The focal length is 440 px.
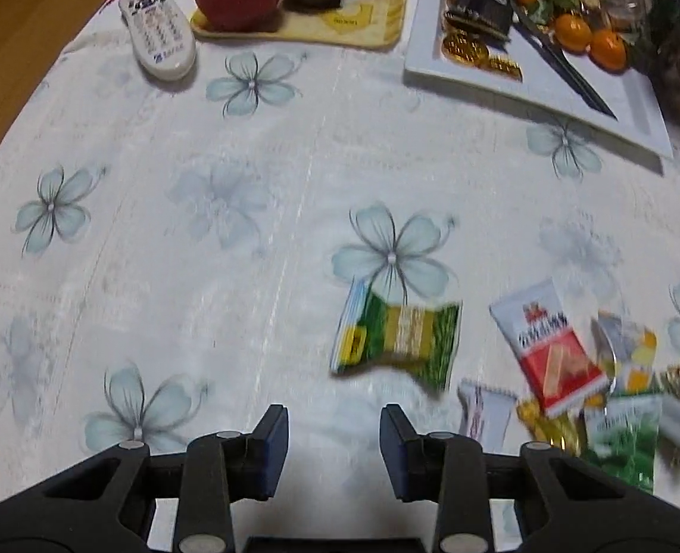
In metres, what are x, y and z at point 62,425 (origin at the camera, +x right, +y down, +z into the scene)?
(-0.170, 0.088, 0.222)

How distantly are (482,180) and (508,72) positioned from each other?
0.111 metres

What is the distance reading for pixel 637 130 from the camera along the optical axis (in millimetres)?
303

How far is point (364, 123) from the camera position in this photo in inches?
12.14

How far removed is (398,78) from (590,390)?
264mm

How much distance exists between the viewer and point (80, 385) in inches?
9.14

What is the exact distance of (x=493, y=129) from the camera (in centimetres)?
31.2

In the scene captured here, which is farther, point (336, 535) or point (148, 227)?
point (148, 227)

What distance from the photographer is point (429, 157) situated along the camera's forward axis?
299 millimetres

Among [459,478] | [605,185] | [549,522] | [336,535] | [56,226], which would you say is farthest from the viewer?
[605,185]

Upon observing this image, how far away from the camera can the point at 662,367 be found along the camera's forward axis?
0.247m

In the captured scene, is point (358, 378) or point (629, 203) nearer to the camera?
point (358, 378)

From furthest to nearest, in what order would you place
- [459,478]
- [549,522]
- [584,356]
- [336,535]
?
[584,356]
[336,535]
[459,478]
[549,522]

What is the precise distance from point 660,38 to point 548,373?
0.376 meters

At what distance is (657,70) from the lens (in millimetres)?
336

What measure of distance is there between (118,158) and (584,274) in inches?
13.45

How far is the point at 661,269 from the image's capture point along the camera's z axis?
276 mm

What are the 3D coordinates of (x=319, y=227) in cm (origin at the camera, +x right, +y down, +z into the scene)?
(-1.3, -3.0, 27.6)

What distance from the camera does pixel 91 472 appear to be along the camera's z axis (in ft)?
0.258

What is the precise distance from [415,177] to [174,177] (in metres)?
0.165

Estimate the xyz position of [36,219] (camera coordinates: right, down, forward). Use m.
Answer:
(-0.226, -0.047, 0.275)

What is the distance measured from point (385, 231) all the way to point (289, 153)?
87mm

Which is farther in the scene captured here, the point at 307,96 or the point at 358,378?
the point at 307,96
